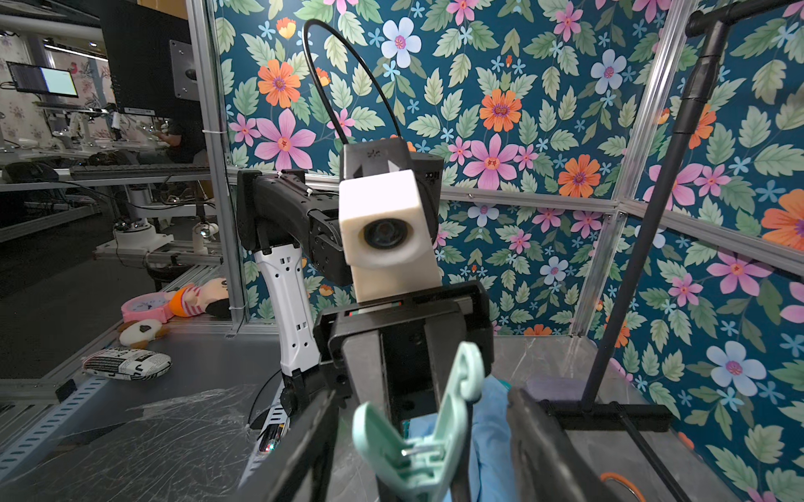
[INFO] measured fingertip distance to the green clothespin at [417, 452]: 1.4 centimetres
